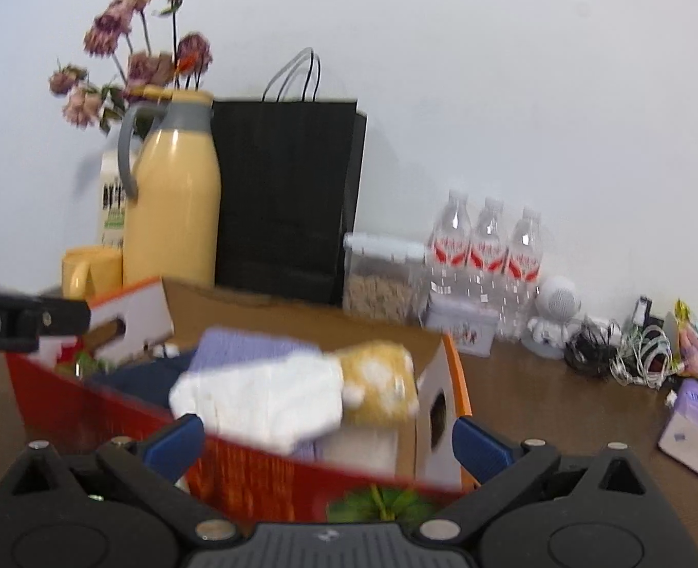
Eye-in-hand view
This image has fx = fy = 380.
Query: Between pixel (x=54, y=201) and pixel (x=155, y=460), which is at greater depth?
Result: pixel (x=54, y=201)
Query: Between pixel (x=143, y=166) and pixel (x=582, y=490), which is at greater depth?
Result: pixel (x=143, y=166)
Query: Between pixel (x=575, y=316) and pixel (x=167, y=407), which is at greater depth?
Result: pixel (x=575, y=316)
Query: What distance is pixel (x=392, y=379) from the camera at?
Result: 22.3 cm
Query: How far apart, point to point, are pixel (x=143, y=166) and pixel (x=167, y=407)?
Result: 35.1 cm
